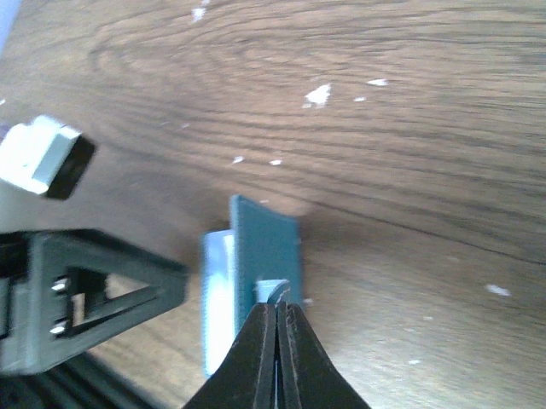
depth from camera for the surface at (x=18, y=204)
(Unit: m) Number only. 0.381
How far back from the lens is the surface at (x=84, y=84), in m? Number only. 0.372
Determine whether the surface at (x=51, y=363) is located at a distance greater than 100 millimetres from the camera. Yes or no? yes
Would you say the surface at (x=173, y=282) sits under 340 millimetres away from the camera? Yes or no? yes
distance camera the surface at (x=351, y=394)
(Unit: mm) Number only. 52
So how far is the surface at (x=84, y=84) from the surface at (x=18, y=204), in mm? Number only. 158
